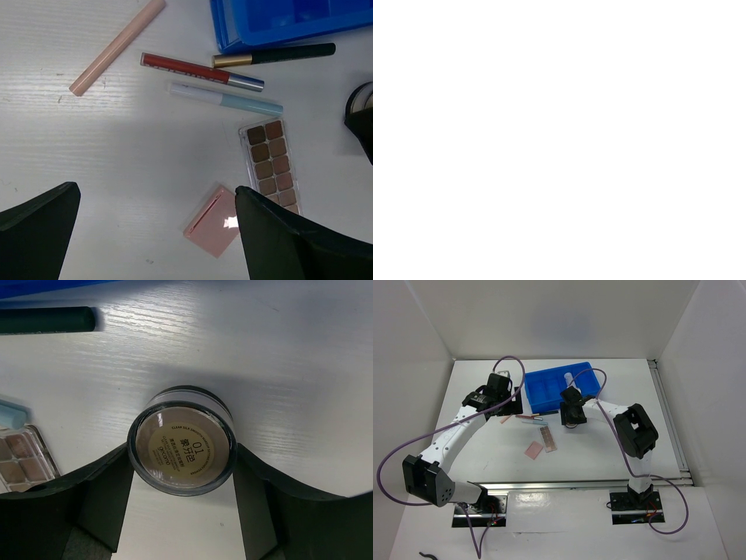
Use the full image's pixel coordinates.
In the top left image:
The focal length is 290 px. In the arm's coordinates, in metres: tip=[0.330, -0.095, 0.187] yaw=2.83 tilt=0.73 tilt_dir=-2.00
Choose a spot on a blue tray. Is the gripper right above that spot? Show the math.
Blue tray: at (308, 7)
Where the gripper would land: (145, 147)
Gap right in the image ≈ 0.158 m
Gap up in the image ≈ 0.141 m
Image right, in the arm's axes = (cos(yaw), sin(yaw)) = (cos(2.83), sin(2.83)) = (-0.952, 0.307)
Image up, in the arm's axes = (-sin(yaw), cos(yaw)) = (-0.307, -0.952)
Move = gap right × image right + gap up × image up = 0.158 × (-0.952, 0.307) + 0.141 × (-0.307, -0.952) = (-0.194, -0.086) m
Goal = tip + move = (0.330, -0.095) + (-0.194, -0.086) = (0.136, -0.181) m
Length of the move = √((-0.194)² + (-0.086)²) = 0.212 m
Lined up (within 0.02 m)? 0.212 ≥ 0.02, so no
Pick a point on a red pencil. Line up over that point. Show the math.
Red pencil: at (200, 71)
Where the gripper would land: (145, 147)
Gap right in the image ≈ 0.056 m
Gap up in the image ≈ 0.079 m
Image right, in the arm's axes = (cos(yaw), sin(yaw)) = (cos(2.83), sin(2.83)) = (-0.952, 0.307)
Image up, in the arm's axes = (-sin(yaw), cos(yaw)) = (-0.307, -0.952)
Move = gap right × image right + gap up × image up = 0.056 × (-0.952, 0.307) + 0.079 × (-0.307, -0.952) = (-0.078, -0.058) m
Goal = tip + move = (0.330, -0.095) + (-0.078, -0.058) = (0.252, -0.153) m
Length of the move = √((-0.078)² + (-0.058)²) = 0.097 m
Lined up before the move (within 0.02 m)? 0.097 ≥ 0.02, so no
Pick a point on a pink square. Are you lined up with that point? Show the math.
Pink square: at (213, 220)
Where the gripper would land: (145, 147)
Gap right in the image ≈ 0.077 m
Gap up in the image ≈ -0.086 m
Image right, in the arm's axes = (cos(yaw), sin(yaw)) = (cos(2.83), sin(2.83)) = (-0.952, 0.307)
Image up, in the arm's axes = (-sin(yaw), cos(yaw)) = (-0.307, -0.952)
Move = gap right × image right + gap up × image up = 0.077 × (-0.952, 0.307) + (-0.086) × (-0.307, -0.952) = (-0.047, 0.106) m
Goal = tip + move = (0.330, -0.095) + (-0.047, 0.106) = (0.283, 0.011) m
Length of the move = √((-0.047)² + 0.106²) = 0.116 m
Lined up (within 0.02 m)? 0.116 ≥ 0.02, so no
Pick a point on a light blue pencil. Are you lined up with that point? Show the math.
Light blue pencil: at (225, 99)
Where the gripper would land: (145, 147)
Gap right in the image ≈ 0.085 m
Gap up in the image ≈ 0.053 m
Image right, in the arm's axes = (cos(yaw), sin(yaw)) = (cos(2.83), sin(2.83)) = (-0.952, 0.307)
Image up, in the arm's axes = (-sin(yaw), cos(yaw)) = (-0.307, -0.952)
Move = gap right × image right + gap up × image up = 0.085 × (-0.952, 0.307) + 0.053 × (-0.307, -0.952) = (-0.097, -0.024) m
Goal = tip + move = (0.330, -0.095) + (-0.097, -0.024) = (0.233, -0.119) m
Length of the move = √((-0.097)² + (-0.024)²) = 0.100 m
Lined up (within 0.02 m)? 0.100 ≥ 0.02, so no
